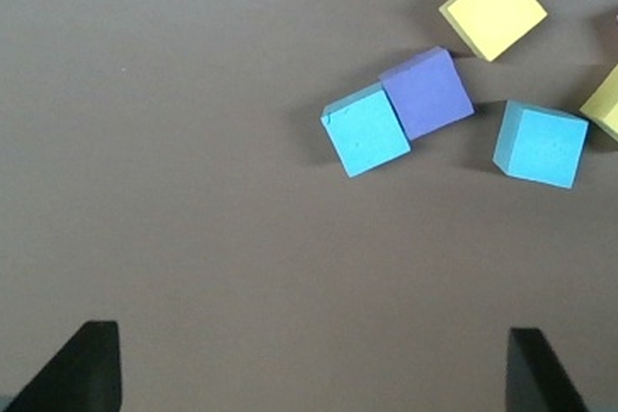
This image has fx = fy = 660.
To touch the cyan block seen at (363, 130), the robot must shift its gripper 0.6 inches to the right, 0.5 inches up and 16.0 inches forward.
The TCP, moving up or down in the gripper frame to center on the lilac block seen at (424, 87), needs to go 1.9 inches up.
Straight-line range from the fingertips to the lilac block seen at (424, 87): 16.3 inches.
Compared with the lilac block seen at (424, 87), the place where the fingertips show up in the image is lower.
